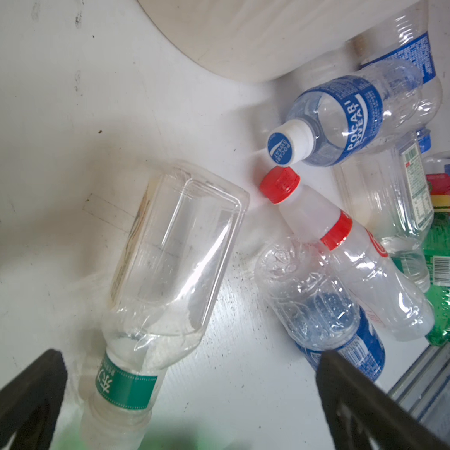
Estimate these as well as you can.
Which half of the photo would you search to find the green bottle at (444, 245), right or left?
right
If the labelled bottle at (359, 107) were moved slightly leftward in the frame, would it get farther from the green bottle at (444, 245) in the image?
yes
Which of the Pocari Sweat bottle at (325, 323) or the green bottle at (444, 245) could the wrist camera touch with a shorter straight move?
the Pocari Sweat bottle
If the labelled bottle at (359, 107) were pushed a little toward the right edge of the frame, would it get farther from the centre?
yes
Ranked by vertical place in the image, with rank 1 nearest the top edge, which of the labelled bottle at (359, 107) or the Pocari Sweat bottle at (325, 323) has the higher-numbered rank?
the Pocari Sweat bottle
